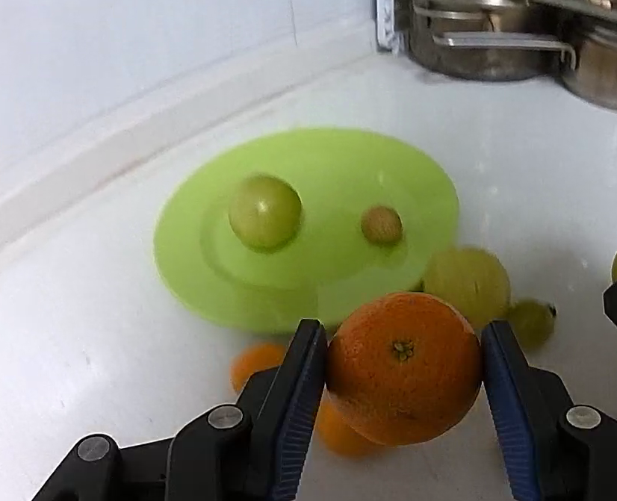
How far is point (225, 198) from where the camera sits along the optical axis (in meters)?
0.36

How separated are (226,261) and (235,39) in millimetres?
282

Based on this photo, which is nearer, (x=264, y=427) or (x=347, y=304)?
(x=264, y=427)

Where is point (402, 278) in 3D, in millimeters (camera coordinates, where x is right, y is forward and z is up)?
(56, 268, -17)

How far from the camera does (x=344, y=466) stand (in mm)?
207

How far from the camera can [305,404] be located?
0.10 meters

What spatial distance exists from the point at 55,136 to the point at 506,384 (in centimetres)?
43.8

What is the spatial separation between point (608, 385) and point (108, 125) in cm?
46.4

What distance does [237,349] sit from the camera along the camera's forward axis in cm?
26.9

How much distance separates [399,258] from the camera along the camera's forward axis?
0.943ft

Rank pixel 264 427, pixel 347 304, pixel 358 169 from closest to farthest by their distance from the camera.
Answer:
pixel 264 427, pixel 347 304, pixel 358 169

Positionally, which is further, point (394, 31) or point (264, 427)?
point (394, 31)

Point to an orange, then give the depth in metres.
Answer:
[405, 376], 0.102 metres

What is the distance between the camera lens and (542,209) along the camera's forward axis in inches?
12.42

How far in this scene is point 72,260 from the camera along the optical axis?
352mm

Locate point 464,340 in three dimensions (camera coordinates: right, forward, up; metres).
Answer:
(0.038, 0.107, -0.023)

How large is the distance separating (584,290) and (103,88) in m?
0.45

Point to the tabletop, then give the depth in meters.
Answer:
[36,380], 0.267 meters

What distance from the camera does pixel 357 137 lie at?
389 mm
